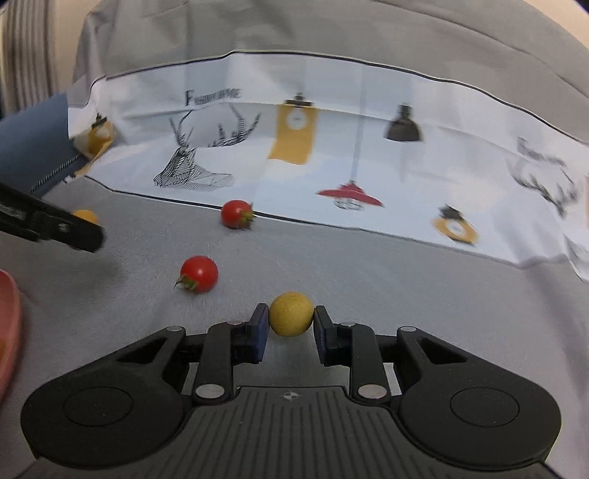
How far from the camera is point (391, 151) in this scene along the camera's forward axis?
0.375m

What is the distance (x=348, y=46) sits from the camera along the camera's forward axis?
0.337 metres

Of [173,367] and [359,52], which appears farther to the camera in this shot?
[359,52]

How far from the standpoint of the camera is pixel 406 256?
0.828 ft

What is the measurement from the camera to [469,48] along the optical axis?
304mm

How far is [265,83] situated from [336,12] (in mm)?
170

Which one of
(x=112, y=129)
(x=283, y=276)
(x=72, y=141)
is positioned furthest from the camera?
(x=112, y=129)

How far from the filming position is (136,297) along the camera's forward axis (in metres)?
0.203

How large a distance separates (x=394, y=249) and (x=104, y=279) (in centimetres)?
28.2

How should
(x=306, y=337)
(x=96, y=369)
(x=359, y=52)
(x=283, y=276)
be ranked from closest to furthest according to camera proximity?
(x=96, y=369), (x=306, y=337), (x=283, y=276), (x=359, y=52)

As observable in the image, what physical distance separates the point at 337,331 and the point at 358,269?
0.139 metres

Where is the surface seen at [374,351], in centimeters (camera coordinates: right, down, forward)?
(2.5, 3.2, 7.8)

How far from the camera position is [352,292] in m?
0.217

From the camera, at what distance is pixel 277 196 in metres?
0.327

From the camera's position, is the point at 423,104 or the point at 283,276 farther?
the point at 423,104

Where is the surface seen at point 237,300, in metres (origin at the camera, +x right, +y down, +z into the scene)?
(-0.042, 0.041, 0.208)

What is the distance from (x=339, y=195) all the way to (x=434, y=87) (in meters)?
0.255

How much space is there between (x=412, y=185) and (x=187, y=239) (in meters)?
0.298

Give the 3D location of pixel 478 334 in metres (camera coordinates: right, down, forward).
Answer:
(0.151, 0.071, 0.179)

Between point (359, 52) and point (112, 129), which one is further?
point (112, 129)

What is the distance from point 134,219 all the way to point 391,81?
1.353 ft

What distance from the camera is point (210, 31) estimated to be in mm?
346

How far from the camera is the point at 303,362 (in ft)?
0.556
